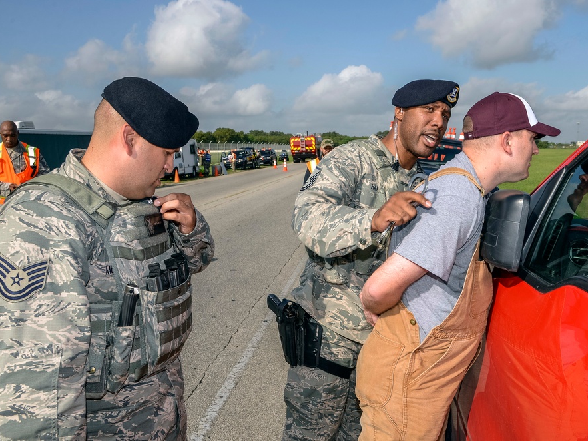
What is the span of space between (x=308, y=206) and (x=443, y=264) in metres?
0.72

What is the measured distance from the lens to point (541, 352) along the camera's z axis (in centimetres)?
144

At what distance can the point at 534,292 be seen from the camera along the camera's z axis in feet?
5.40

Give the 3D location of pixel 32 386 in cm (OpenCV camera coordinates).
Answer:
(-75, 48, 140)

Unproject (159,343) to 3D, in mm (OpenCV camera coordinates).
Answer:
(-487, 445, 1763)

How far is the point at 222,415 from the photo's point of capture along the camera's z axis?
11.3 feet

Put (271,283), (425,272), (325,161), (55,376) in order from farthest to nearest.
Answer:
(271,283) > (325,161) > (425,272) > (55,376)

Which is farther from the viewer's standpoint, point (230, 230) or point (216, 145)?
point (216, 145)

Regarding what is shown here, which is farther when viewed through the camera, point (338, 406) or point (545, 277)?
point (338, 406)

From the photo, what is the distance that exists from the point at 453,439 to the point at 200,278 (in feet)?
16.3

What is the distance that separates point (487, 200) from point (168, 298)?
129 centimetres

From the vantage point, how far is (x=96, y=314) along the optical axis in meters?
1.63

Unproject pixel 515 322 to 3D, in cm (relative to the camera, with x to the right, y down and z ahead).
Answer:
(77, 35, 169)

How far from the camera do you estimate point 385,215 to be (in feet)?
5.69

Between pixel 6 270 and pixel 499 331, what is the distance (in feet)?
5.46

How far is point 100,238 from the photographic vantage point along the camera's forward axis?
5.43 ft

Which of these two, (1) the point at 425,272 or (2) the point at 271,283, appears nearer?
(1) the point at 425,272

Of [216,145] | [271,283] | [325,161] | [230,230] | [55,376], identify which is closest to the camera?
[55,376]

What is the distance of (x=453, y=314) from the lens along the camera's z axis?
5.49ft

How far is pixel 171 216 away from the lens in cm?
203

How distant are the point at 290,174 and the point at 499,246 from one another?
29.2m

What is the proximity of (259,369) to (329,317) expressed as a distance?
76.2 inches

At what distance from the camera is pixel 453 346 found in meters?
1.73
